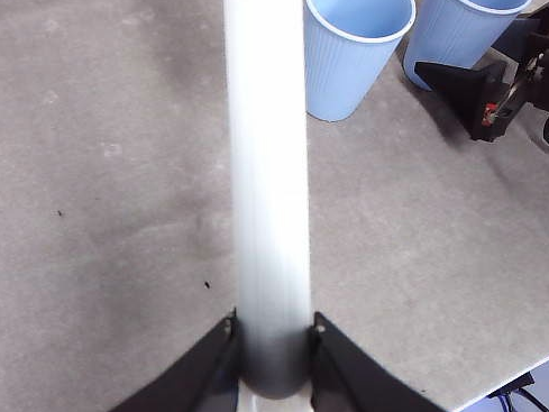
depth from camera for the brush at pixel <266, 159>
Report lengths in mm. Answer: Approximately 114 millimeters
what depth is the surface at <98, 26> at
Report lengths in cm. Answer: Approximately 46.4 centimeters
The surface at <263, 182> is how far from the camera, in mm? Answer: Approximately 114 millimeters
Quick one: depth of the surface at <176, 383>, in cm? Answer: Approximately 9.1 centimeters
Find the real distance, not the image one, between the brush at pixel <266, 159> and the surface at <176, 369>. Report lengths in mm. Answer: Approximately 48 millimeters
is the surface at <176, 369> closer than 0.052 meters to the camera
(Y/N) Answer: N
